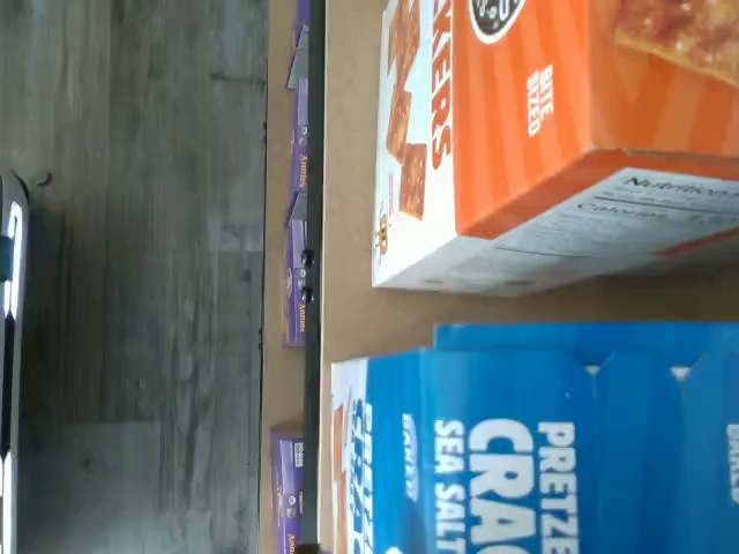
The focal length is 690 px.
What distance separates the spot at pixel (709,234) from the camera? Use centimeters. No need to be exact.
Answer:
19
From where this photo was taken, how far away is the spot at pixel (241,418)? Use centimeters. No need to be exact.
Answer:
101
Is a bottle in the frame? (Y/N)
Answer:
N
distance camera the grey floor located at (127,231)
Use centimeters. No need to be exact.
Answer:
101
